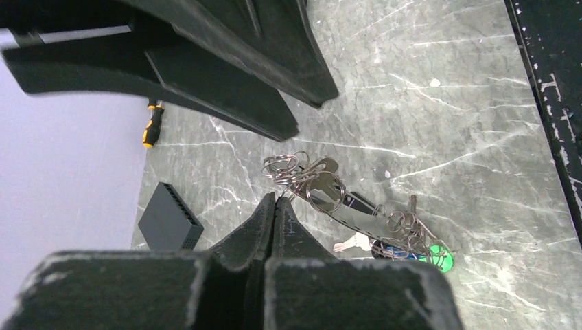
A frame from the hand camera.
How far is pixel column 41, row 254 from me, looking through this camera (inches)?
About 20.6 inches from the camera.
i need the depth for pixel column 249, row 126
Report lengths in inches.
5.6 inches, roughly.
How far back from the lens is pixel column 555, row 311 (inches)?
Looks like 8.3 inches.
